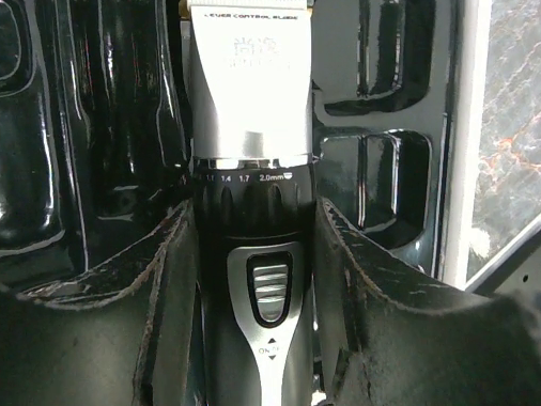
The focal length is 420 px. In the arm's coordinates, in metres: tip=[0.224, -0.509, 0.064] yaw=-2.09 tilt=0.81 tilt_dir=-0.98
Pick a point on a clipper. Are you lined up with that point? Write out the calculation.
Clipper: pixel (249, 30)
Spot straight below the gripper: (256, 209)
Offset right in the image ~ -0.010 m
Offset up in the image ~ 0.059 m
Image right, in the arm's axes = (cos(yaw), sin(yaw)) = (cos(-2.09), sin(-2.09)) = (-0.496, -0.868)
Image up, in the arm's axes = (-sin(yaw), cos(yaw)) = (0.868, -0.496)
Move = offset right * image right + offset up * image up = -0.010 * (-0.496, -0.868) + 0.059 * (0.868, -0.496) = (0.056, -0.021) m
Target = tip + move = (0.224, -0.509) + (0.056, -0.021) = (0.280, -0.530) m
Distance to move = sqrt(0.056**2 + (-0.021)**2) = 0.060 m
Lined up (within 0.02 m)? 0.060 >= 0.02, so no
